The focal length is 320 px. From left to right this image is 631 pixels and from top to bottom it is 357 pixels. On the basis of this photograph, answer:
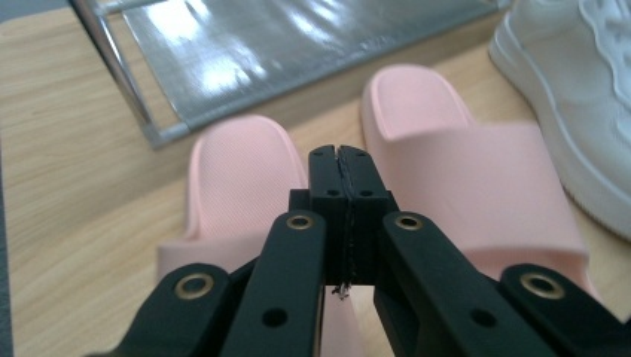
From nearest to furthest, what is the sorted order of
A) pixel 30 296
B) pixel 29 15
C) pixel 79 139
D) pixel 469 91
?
pixel 30 296, pixel 79 139, pixel 469 91, pixel 29 15

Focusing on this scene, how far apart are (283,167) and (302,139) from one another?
0.061 meters

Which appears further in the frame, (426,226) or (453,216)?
(453,216)

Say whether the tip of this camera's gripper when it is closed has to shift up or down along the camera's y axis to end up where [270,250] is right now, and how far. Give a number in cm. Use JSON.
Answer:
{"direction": "down", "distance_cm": 2.0}

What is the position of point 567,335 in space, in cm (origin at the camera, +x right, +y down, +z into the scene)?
(3.9, 2.4, 5.0)

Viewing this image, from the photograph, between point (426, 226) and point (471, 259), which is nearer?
point (426, 226)

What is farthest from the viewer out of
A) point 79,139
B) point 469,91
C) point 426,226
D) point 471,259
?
point 469,91

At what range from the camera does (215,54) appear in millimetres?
357

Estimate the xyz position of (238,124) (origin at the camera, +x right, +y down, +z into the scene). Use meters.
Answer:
(-0.061, -0.043, 0.256)

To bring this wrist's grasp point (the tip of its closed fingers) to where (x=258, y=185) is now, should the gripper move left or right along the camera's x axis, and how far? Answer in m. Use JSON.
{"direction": "left", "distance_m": 0.045}

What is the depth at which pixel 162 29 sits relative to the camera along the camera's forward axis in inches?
15.15

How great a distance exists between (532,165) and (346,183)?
0.143 metres

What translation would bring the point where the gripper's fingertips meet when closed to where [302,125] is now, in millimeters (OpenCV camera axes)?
(-16, -44, 191)

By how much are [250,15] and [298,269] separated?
0.415m

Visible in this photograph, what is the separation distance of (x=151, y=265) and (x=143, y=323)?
0.191 metres

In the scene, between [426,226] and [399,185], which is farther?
[399,185]

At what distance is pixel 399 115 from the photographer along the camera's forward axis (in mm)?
269

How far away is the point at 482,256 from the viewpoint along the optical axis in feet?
0.574

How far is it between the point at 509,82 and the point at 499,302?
35.8 centimetres

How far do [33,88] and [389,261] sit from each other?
40.2 cm

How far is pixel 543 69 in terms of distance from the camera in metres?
0.290

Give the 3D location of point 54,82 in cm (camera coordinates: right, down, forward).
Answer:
(-26.5, -9.8, 32.5)

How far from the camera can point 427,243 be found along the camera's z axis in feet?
0.229

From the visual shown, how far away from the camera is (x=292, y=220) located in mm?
79

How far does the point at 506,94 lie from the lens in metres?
0.329

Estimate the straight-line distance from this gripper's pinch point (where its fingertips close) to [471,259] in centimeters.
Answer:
11.8

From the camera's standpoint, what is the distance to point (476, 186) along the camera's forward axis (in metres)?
0.180
